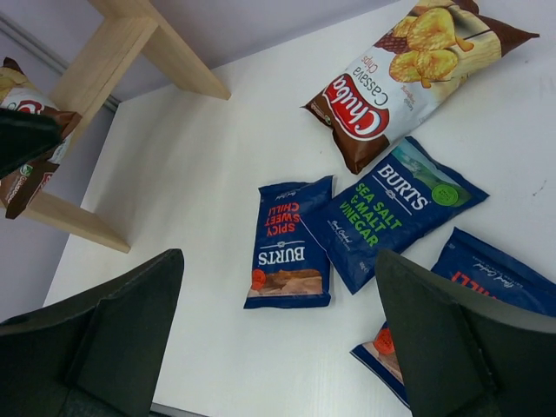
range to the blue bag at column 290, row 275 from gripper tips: 325mm.
